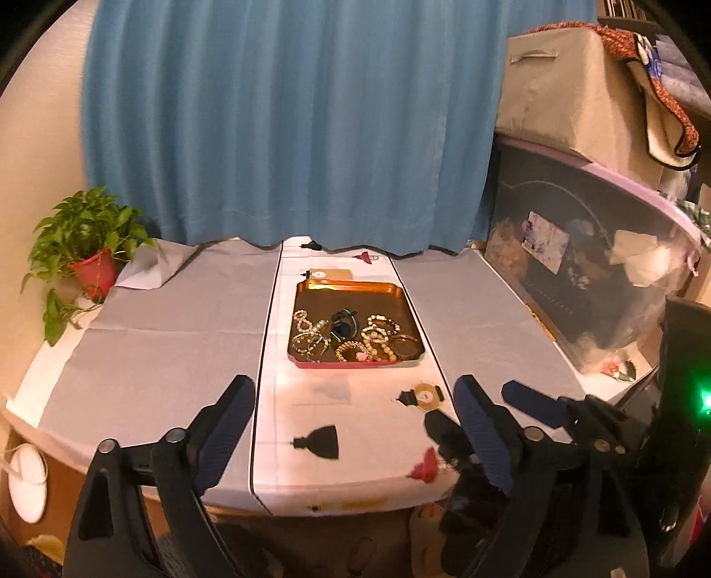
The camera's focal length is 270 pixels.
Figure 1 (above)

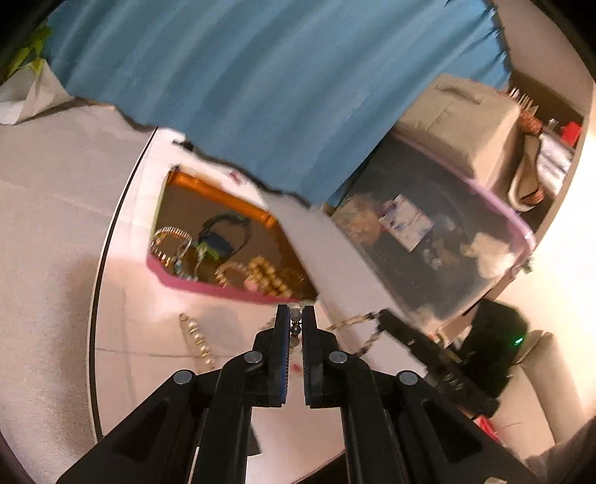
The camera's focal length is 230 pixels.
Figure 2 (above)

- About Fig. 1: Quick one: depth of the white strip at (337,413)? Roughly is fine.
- 395 mm
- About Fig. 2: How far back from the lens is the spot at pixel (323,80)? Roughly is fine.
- 470 mm
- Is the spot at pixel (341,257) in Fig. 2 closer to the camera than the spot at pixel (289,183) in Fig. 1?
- yes
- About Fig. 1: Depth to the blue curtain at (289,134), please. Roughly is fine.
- 618 mm
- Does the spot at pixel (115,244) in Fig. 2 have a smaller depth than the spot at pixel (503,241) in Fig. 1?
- yes
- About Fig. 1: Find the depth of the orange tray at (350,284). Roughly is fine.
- 668 mm
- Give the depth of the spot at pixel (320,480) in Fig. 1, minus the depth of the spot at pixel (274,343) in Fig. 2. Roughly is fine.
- 214 mm
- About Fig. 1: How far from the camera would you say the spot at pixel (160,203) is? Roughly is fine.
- 604 mm
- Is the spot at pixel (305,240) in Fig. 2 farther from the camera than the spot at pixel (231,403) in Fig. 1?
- yes
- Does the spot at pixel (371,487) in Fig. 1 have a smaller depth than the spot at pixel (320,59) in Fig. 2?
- yes
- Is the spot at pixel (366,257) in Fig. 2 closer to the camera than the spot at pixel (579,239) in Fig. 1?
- no
